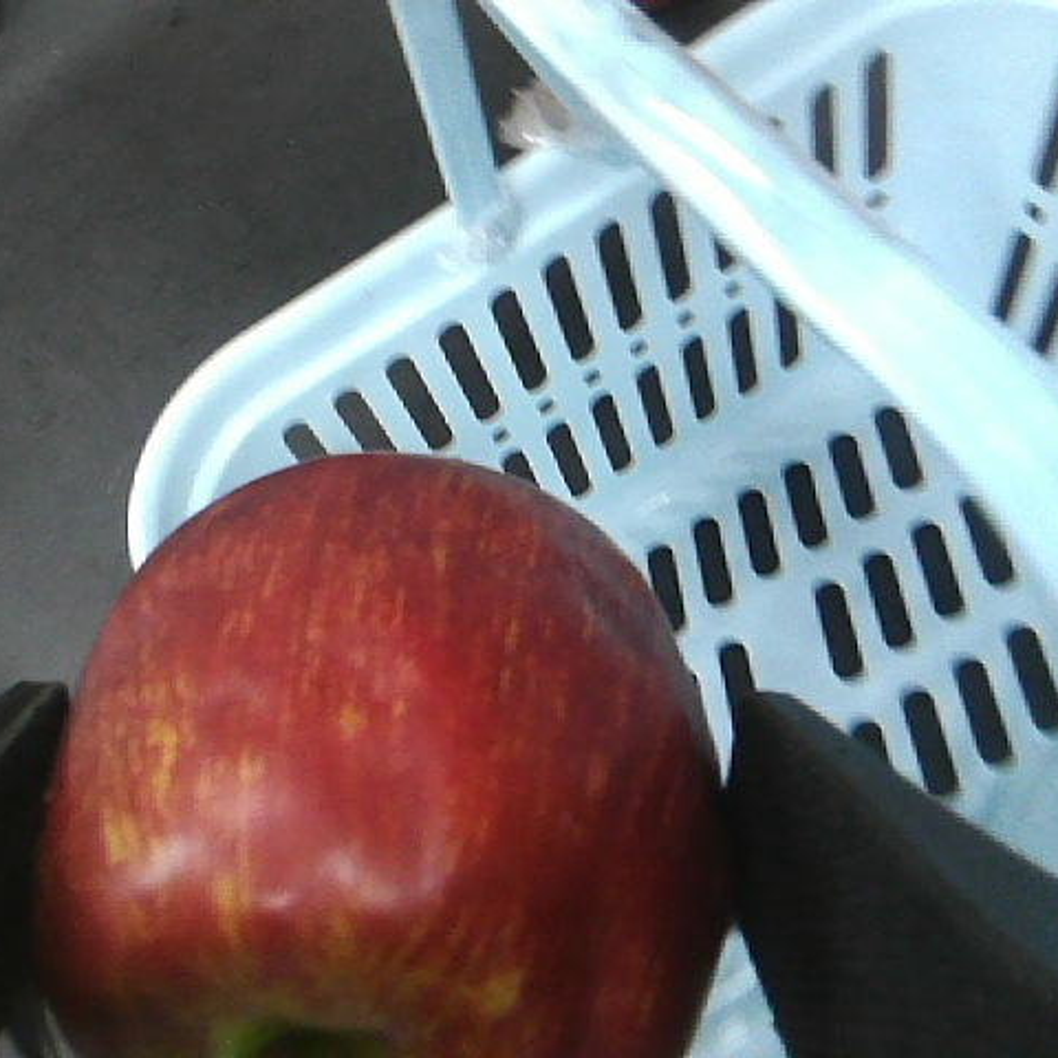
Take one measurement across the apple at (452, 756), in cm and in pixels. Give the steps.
True span ≈ 6.3 cm
Opposite edges: (60, 756), (713, 756)
Span in the image = 713 - 60 = 653 px
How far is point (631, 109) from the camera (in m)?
0.143
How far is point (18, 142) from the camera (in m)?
0.598
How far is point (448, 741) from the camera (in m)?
0.090
